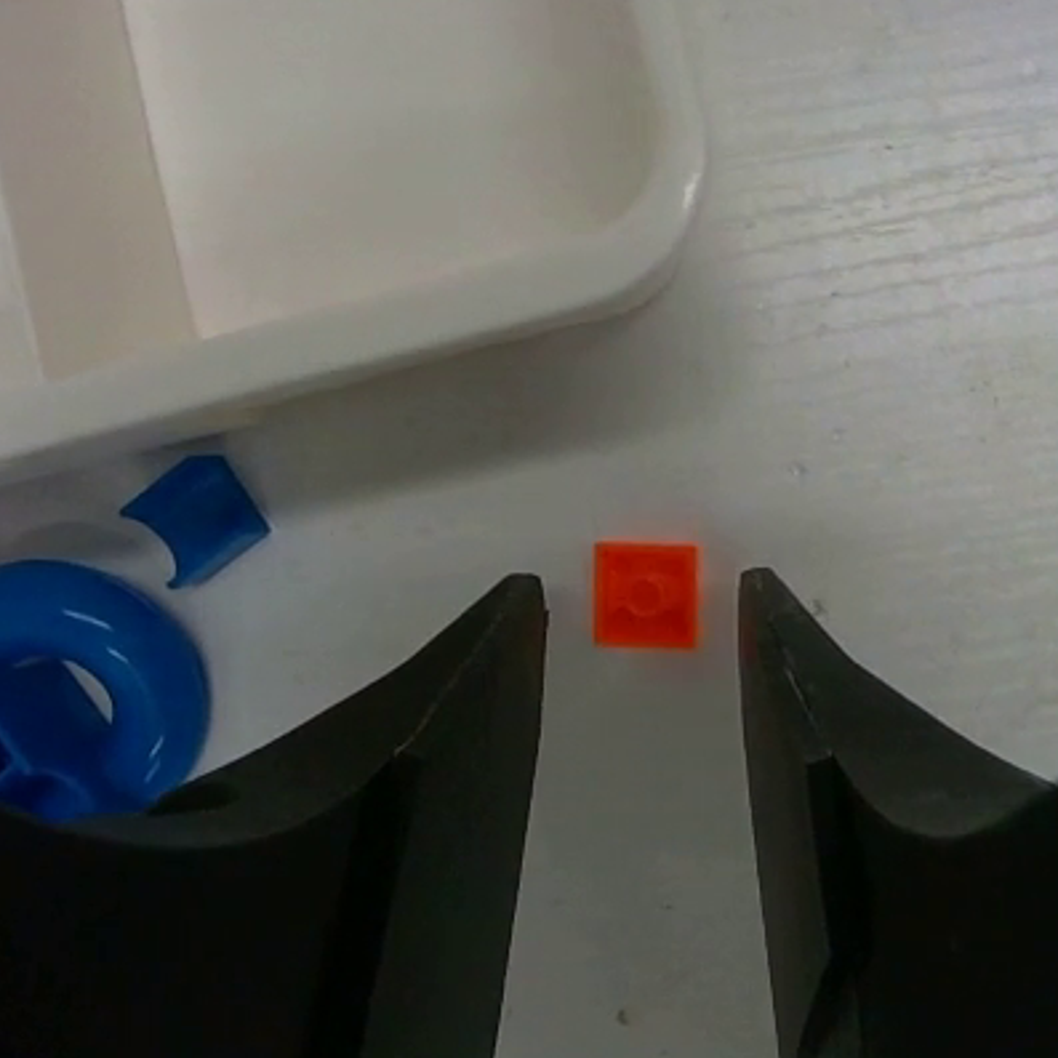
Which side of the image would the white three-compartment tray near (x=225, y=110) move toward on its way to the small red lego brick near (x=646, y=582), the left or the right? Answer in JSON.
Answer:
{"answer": "right"}
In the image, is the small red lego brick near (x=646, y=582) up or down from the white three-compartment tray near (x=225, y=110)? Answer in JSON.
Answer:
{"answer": "down"}
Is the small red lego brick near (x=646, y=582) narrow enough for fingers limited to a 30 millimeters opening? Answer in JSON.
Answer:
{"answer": true}
